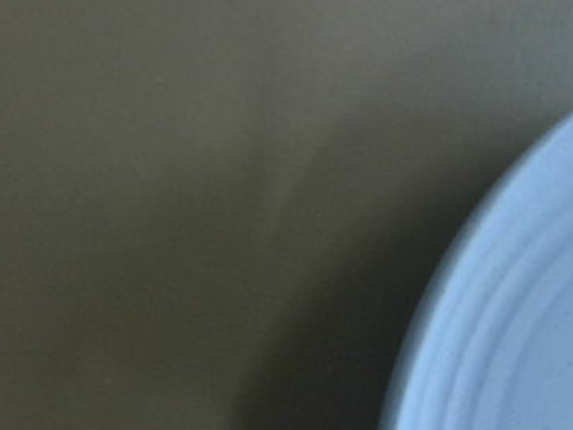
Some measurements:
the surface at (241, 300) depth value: 0.175m
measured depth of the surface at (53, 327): 0.163m
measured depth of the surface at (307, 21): 0.177m
